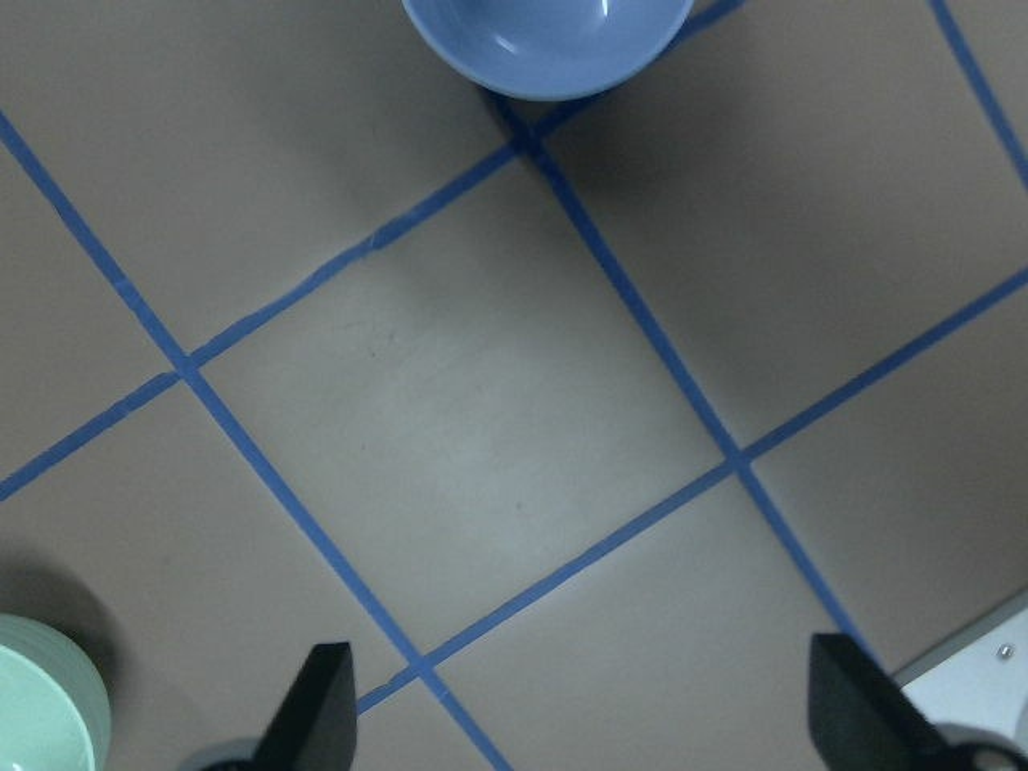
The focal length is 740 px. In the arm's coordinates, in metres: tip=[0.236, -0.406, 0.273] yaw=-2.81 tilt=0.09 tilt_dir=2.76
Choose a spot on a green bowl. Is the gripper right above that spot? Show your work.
Green bowl: at (55, 707)
Spot straight below the gripper: (509, 412)
Offset right in the image: about -0.263 m
Offset up in the image: about -0.162 m
Image right, in the arm's axes = (cos(yaw), sin(yaw)) = (cos(-2.81), sin(-2.81)) = (-0.946, -0.326)
Image up, in the arm's axes = (-sin(yaw), cos(yaw)) = (0.326, -0.946)
Move = offset right * image right + offset up * image up = -0.263 * (-0.946, -0.326) + (-0.162) * (0.326, -0.946) = (0.196, 0.239) m
Target = tip + move = (0.236, -0.406) + (0.196, 0.239) = (0.432, -0.167) m
Distance to move = sqrt(0.196^2 + 0.239^2) = 0.309 m
Lined up (within 0.02 m)? 0.309 >= 0.02, so no
